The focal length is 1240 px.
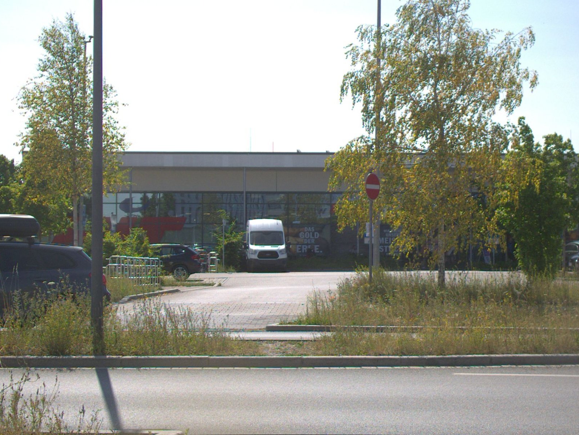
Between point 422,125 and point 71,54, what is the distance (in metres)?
8.54

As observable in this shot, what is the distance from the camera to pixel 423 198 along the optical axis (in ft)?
91.6

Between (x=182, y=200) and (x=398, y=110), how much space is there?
45840 millimetres

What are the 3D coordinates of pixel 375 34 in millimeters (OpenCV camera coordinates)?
(2027, -4257, 29116)

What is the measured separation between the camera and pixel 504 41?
28.6 meters

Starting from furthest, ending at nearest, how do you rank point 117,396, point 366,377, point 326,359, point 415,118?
point 415,118 > point 326,359 > point 366,377 > point 117,396

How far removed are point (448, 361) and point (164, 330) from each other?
3.37 m

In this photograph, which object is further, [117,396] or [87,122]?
[87,122]

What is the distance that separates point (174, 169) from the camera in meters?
74.0

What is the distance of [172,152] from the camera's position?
69521mm

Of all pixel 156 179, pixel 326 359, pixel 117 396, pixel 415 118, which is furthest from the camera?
pixel 156 179

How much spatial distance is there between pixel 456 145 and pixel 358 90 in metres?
3.38

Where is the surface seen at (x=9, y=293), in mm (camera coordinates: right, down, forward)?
(-3572, 956, 15798)

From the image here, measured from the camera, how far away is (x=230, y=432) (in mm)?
9831

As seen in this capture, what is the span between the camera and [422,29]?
2861 cm

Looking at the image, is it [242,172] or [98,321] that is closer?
[98,321]

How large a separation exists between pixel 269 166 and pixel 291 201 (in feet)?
11.7

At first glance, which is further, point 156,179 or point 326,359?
point 156,179

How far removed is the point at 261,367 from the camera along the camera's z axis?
1389 centimetres

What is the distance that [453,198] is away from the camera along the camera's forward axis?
28796mm

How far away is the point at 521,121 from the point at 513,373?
1525cm

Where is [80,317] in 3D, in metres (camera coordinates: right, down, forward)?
(-2.40, 1.13, 14.24)

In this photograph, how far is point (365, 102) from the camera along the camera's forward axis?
2941 cm
